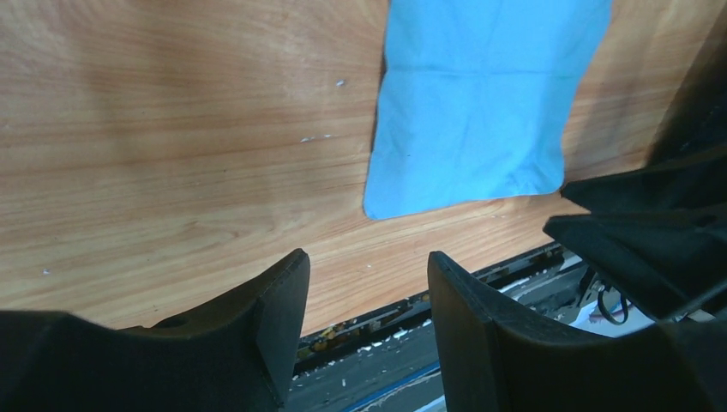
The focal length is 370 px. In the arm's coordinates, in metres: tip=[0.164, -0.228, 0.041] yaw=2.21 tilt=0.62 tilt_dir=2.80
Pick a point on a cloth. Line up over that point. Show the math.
Cloth: at (481, 104)
Going straight down, the gripper lands at: (332, 215)
Gap right in the image ≈ 0.082 m
Gap up in the image ≈ 0.043 m
Image right, in the arm's axes = (cos(yaw), sin(yaw)) = (cos(2.21), sin(2.21)) = (-0.597, 0.803)
Image up, in the arm's axes = (-sin(yaw), cos(yaw)) = (-0.803, -0.597)
Move = gap right × image right + gap up × image up = 0.082 × (-0.597, 0.803) + 0.043 × (-0.803, -0.597) = (-0.083, 0.040) m
New position = tip + move = (0.164, -0.228) + (-0.083, 0.040) = (0.081, -0.188) m
Distance to move = √((-0.083)² + 0.040²) = 0.092 m
Lined up to begin with (within 0.02 m)? 0.092 ≥ 0.02, so no
